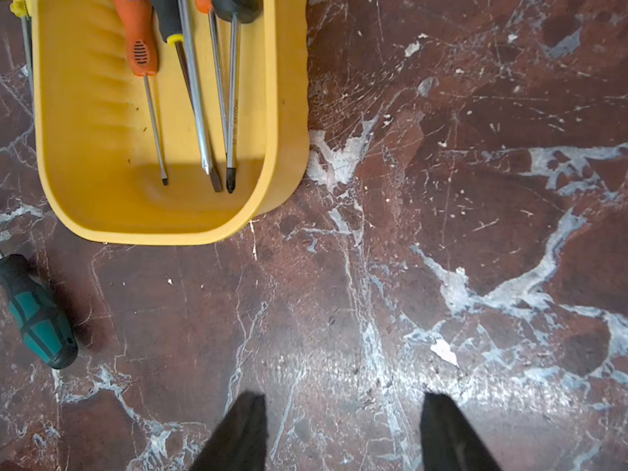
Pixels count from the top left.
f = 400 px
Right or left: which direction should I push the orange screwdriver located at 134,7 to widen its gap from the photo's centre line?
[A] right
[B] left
B
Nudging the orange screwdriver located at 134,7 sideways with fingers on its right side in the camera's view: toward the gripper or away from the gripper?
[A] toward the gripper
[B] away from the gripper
B
